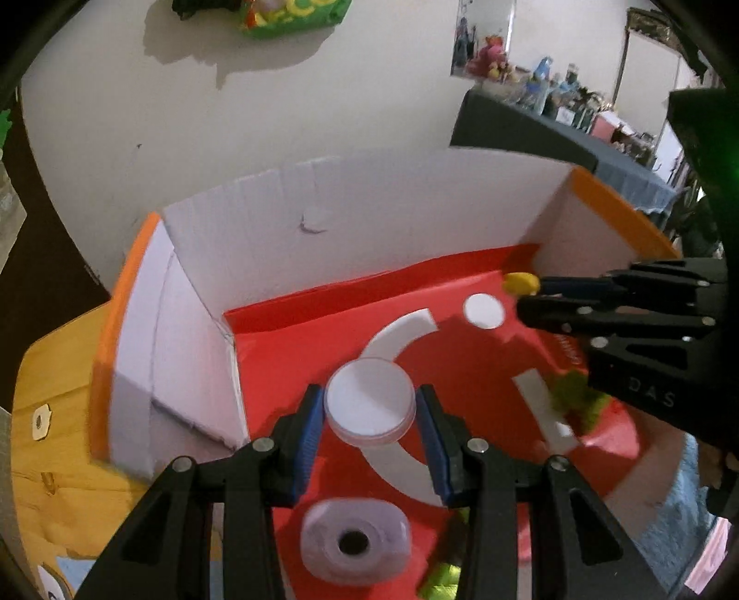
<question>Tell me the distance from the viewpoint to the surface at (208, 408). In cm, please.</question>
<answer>Roughly 11.4cm from the viewpoint.</answer>
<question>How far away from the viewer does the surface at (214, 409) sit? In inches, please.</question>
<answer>I'd estimate 4.7in.</answer>
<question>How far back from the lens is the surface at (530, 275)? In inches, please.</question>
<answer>The camera is 5.7in from the surface at (530, 275).</answer>
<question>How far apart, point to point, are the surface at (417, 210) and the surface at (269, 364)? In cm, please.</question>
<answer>About 13.3cm, straight-line.</answer>
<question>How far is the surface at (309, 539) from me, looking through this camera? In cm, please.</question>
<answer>Maybe 9.7cm.</answer>
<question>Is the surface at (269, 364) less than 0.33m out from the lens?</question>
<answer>Yes</answer>
